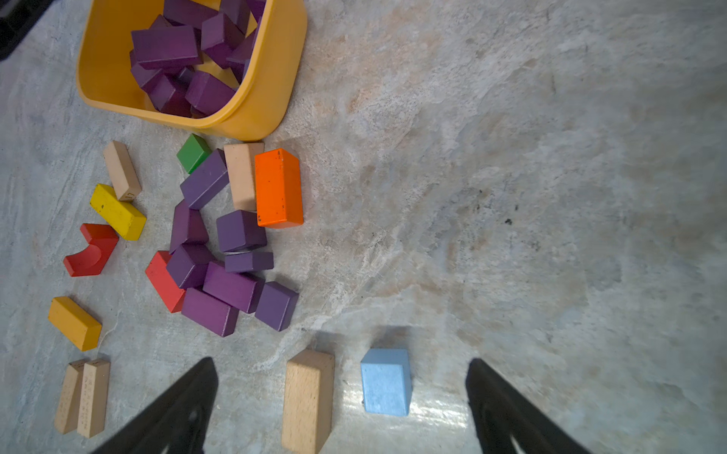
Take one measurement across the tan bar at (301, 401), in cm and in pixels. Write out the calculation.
Real span ≈ 4.1 cm
Opposite edges: (283, 400), (332, 403)
Span in pixels = √((332 − 283)² + (403 − 400)²) = 49 px
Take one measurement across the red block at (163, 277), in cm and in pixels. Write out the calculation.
Real span ≈ 6.6 cm
Opposite edges: (154, 255), (178, 311)
Span in pixels = √((178 − 154)² + (311 − 255)²) = 61 px
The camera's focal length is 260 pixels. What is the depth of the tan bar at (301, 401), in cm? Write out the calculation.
Distance = focal length × real span / span in pixels = 260 × 4.1 / 49 = 21.8 cm
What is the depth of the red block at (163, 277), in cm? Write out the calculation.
Distance = focal length × real span / span in pixels = 260 × 6.6 / 61 = 28.1 cm
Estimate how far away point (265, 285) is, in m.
0.24
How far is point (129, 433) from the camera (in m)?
0.07
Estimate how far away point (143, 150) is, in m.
0.34
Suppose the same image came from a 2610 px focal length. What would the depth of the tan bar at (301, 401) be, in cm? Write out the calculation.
Distance = focal length × real span / span in pixels = 2610 × 4.1 / 49 = 218.4 cm
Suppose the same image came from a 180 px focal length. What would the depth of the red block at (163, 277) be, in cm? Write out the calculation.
Distance = focal length × real span / span in pixels = 180 × 6.6 / 61 = 19.5 cm
